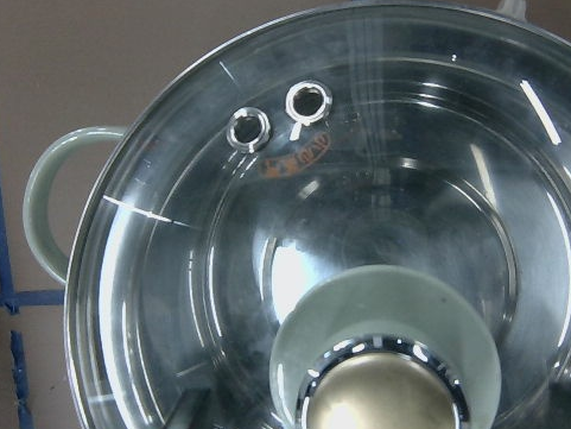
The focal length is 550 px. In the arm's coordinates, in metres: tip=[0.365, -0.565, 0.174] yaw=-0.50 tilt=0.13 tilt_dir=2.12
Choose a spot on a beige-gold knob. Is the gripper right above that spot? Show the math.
Beige-gold knob: at (382, 421)
Where the gripper would land: (377, 401)
Error right in the picture ≈ 0.003 m
Error up in the picture ≈ 0.004 m
Picture right, in the arm's axes = (cos(yaw), sin(yaw)) = (cos(-0.50), sin(-0.50)) = (0.878, -0.479)
Picture up, in the arm's axes = (-sin(yaw), cos(yaw)) = (0.479, 0.878)
Move = error right × picture right + error up × picture up = 0.003 × (0.878, -0.479) + 0.004 × (0.479, 0.878) = (0.005, 0.002) m
New position = tip + move = (0.365, -0.565) + (0.005, 0.002) = (0.370, -0.563) m
Length of the move = √(0.005² + 0.002²) = 0.005 m
Lined up (within 0.02 m)? 0.005 < 0.02, so yes
